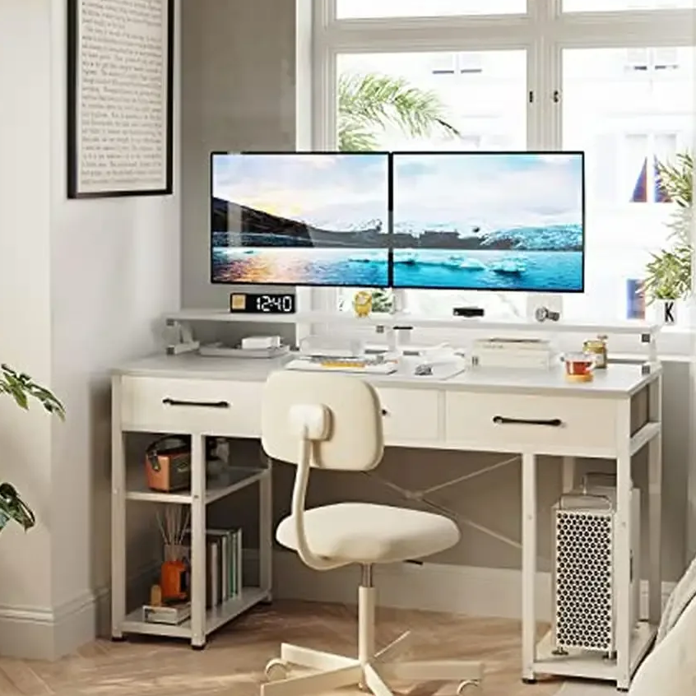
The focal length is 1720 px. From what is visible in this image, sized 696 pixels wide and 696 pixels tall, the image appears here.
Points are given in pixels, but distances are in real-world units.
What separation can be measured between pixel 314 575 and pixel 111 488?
813 mm

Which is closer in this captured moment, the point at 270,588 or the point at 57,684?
the point at 57,684

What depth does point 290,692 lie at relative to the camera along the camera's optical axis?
4324mm

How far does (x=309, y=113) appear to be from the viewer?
5.58m

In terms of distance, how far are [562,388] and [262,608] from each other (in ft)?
4.75

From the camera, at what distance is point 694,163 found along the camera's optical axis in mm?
4932

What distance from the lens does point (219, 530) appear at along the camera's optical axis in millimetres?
5521

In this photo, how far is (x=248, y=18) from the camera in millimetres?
5507

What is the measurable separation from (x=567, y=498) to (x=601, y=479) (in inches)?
14.1

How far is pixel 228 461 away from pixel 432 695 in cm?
131

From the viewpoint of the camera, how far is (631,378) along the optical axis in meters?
4.72

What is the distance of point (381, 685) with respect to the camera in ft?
14.2

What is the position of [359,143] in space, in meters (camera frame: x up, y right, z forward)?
(0.66, 0.04, 5.57)

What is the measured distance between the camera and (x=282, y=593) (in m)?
5.62

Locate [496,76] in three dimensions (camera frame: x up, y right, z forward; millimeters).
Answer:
(847, 464, 5393)

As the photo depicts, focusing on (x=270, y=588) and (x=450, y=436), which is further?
(x=270, y=588)

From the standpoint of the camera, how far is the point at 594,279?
5336 mm

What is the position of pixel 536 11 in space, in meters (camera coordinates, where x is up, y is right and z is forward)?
(1.04, 0.58, 5.32)

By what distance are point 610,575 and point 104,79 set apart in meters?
2.03

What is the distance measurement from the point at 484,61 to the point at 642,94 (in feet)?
1.68
